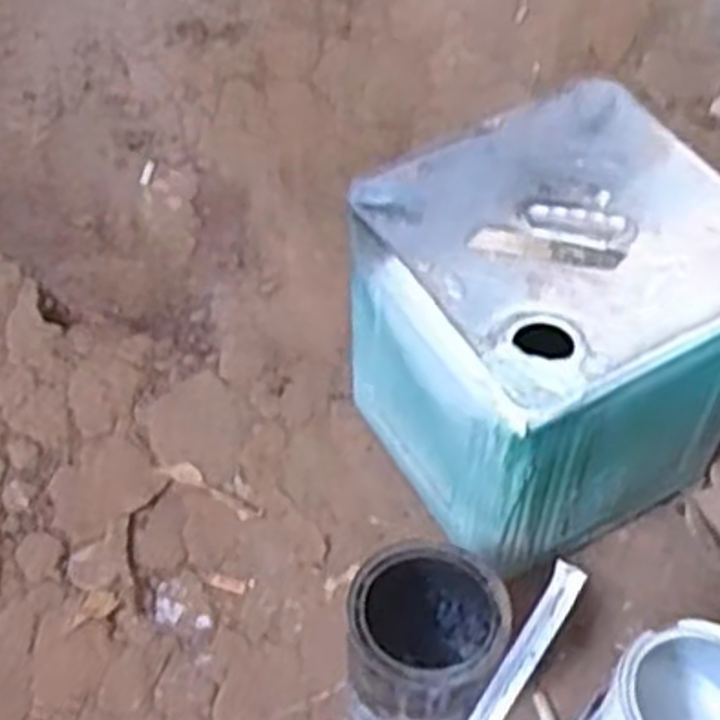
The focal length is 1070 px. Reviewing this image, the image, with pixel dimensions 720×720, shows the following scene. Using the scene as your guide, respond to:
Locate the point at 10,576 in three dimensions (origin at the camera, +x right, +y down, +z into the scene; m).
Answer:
(-0.298, 0.184, 0.886)

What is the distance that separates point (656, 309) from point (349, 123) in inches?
23.41

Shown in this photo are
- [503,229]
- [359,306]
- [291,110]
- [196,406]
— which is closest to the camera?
[503,229]

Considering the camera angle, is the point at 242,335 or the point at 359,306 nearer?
the point at 359,306

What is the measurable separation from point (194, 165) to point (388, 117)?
0.743 feet

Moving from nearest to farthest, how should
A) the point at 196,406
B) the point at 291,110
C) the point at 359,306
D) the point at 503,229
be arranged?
the point at 503,229
the point at 359,306
the point at 196,406
the point at 291,110

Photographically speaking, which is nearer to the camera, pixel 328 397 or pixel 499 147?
pixel 499 147

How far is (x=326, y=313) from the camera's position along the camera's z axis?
1.048 meters

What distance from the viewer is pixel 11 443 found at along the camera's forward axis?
0.963 meters

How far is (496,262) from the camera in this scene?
2.477 ft

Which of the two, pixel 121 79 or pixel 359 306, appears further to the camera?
pixel 121 79

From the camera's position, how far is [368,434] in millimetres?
955

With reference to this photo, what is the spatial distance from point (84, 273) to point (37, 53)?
0.396 m

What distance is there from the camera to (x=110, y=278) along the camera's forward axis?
108.1 centimetres

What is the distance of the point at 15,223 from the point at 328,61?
1.379 feet

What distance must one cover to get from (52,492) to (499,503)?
1.320 ft

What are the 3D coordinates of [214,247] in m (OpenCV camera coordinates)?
(-0.153, -0.118, 1.121)

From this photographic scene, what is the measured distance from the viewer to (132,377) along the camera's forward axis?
0.998 m

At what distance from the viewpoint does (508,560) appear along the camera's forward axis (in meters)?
0.834

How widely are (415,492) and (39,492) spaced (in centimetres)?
33.2

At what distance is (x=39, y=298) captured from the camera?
104.4 centimetres

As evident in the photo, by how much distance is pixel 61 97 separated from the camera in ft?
4.151

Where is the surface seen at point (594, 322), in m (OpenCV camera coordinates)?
(0.153, -0.024, 0.718)
